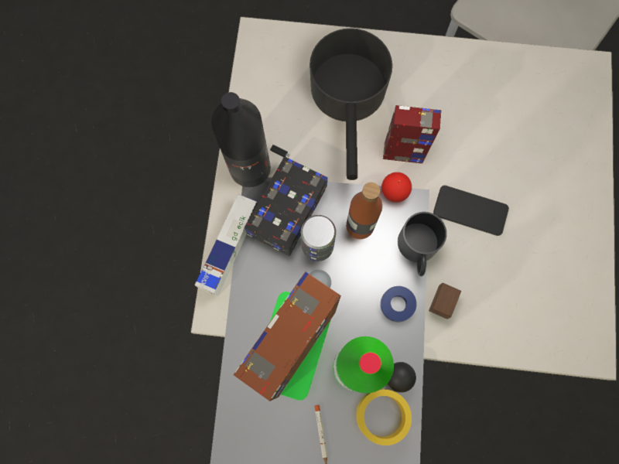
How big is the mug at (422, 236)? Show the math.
Real size ≈ 10.2 cm
Edge pixels: (407, 259), (436, 215)
Size in pixels = √((436 - 407)² + (259 - 215)²) = 53 px
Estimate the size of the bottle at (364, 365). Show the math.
Real size ≈ 9.4 cm
Edge pixels: (343, 387), (385, 345)
Size in pixels = √((385 - 343)² + (387 - 345)²) = 59 px
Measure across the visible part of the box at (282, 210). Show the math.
Real size ≈ 17.5 cm
Edge pixels: (265, 243), (306, 167)
Size in pixels = √((306 - 265)² + (243 - 167)²) = 86 px
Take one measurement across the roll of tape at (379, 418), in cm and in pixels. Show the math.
Real size ≈ 10.0 cm
Edge pixels: (358, 426), (409, 409)
Size in pixels = √((409 - 358)² + (426 - 409)²) = 54 px
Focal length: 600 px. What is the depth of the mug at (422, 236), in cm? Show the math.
Depth = focal length · real size / size in pixels = 600 · 10.2 / 53 = 115.5 cm
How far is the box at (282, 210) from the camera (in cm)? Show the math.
Depth = focal length · real size / size in pixels = 600 · 17.5 / 86 = 122.1 cm
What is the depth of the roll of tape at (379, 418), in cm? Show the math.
Depth = focal length · real size / size in pixels = 600 · 10.0 / 54 = 111.1 cm
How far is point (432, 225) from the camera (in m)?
1.201
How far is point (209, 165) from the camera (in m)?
2.251
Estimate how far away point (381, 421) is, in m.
1.137
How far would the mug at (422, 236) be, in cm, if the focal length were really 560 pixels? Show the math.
Depth = focal length · real size / size in pixels = 560 · 10.2 / 53 = 107.8 cm
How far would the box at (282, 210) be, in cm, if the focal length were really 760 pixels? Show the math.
Depth = focal length · real size / size in pixels = 760 · 17.5 / 86 = 154.7 cm
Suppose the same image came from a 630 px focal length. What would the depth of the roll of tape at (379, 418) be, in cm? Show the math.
Depth = focal length · real size / size in pixels = 630 · 10.0 / 54 = 116.7 cm
